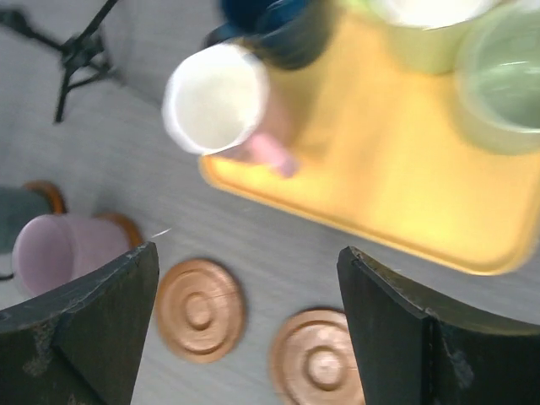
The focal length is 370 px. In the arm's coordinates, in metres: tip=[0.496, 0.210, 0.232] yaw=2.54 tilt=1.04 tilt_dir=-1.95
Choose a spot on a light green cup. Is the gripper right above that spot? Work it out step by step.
Light green cup: pixel (536, 75)
Spot straight below the gripper: (332, 251)
Gap right in the image ≈ 0.167 m
Gap up in the image ≈ 0.135 m
Image right, in the arm's axes = (cos(yaw), sin(yaw)) = (cos(2.54), sin(2.54)) = (-0.824, 0.566)
Image up, in the arm's axes = (-sin(yaw), cos(yaw)) = (-0.566, -0.824)
Move = gap right × image right + gap up × image up = 0.167 × (-0.824, 0.566) + 0.135 × (-0.566, -0.824) = (-0.214, -0.017) m
Target = tip + move = (0.496, 0.210) + (-0.214, -0.017) = (0.282, 0.193) m
Distance to move = √((-0.214)² + (-0.017)²) = 0.215 m
Lined up (within 0.02 m)? 0.215 ≥ 0.02, so no
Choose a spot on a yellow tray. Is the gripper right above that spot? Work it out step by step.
Yellow tray: pixel (396, 183)
Spot straight below the gripper: (332, 251)
Gap right in the image ≈ 0.061 m
Gap up in the image ≈ 0.060 m
Image right, in the arm's axes = (cos(yaw), sin(yaw)) = (cos(2.54), sin(2.54)) = (-0.824, 0.566)
Image up, in the arm's axes = (-sin(yaw), cos(yaw)) = (-0.566, -0.824)
Move = gap right × image right + gap up × image up = 0.061 × (-0.824, 0.566) + 0.060 × (-0.566, -0.824) = (-0.084, -0.015) m
Target = tip + move = (0.496, 0.210) + (-0.084, -0.015) = (0.412, 0.195) m
Distance to move = √((-0.084)² + (-0.015)²) = 0.085 m
Lined up (within 0.02 m)? 0.085 ≥ 0.02, so no
